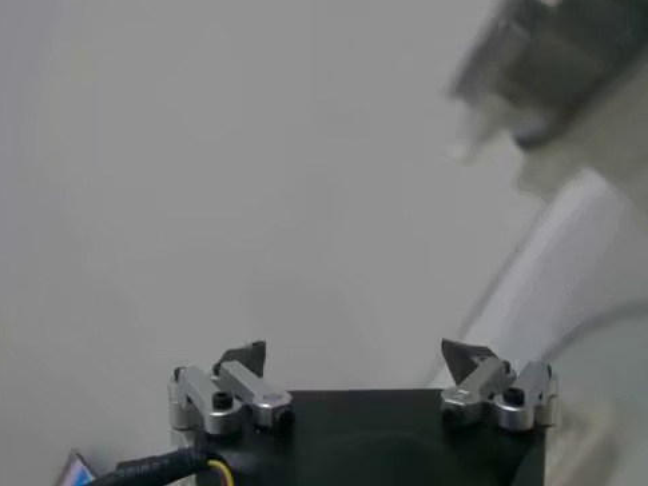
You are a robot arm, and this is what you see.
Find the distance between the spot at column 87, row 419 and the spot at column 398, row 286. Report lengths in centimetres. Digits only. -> 59.9
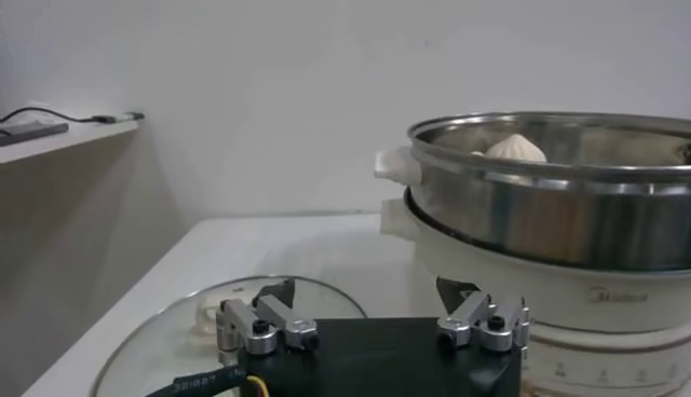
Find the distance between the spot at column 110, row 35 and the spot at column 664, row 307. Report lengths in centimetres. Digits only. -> 85.5
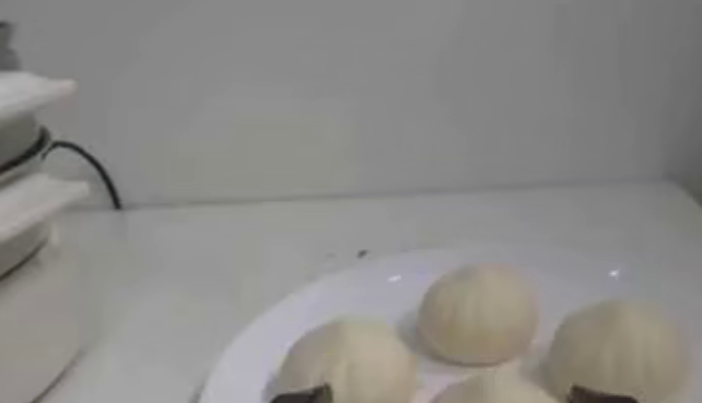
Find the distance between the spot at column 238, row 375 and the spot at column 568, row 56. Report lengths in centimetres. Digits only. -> 44.9
